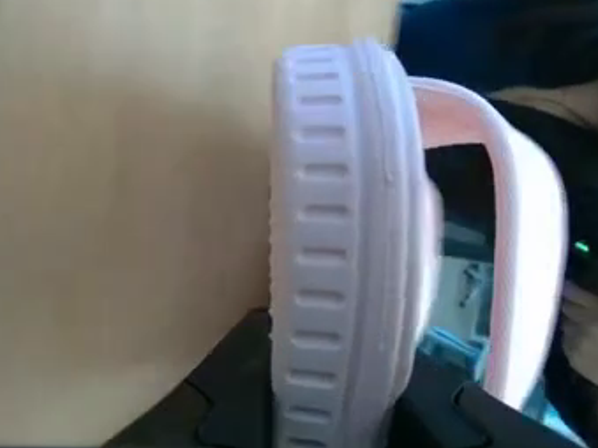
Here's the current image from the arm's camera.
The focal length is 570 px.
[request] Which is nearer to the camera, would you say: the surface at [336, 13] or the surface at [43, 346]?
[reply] For the surface at [336, 13] versus the surface at [43, 346], closer to the camera is the surface at [43, 346].
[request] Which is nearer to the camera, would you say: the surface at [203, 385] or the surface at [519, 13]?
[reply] For the surface at [203, 385] versus the surface at [519, 13], closer to the camera is the surface at [203, 385].
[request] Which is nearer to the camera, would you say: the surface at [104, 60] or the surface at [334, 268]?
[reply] For the surface at [104, 60] versus the surface at [334, 268], closer to the camera is the surface at [334, 268].
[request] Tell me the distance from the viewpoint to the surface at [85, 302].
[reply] The z-distance from the camera to the surface at [85, 302] is 12.0 cm.
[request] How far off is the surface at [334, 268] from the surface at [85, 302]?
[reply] A string stretched from the surface at [85, 302] to the surface at [334, 268] would measure 7.4 cm.
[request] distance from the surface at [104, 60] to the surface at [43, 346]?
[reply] The Euclidean distance from the surface at [104, 60] to the surface at [43, 346] measures 6.0 cm.
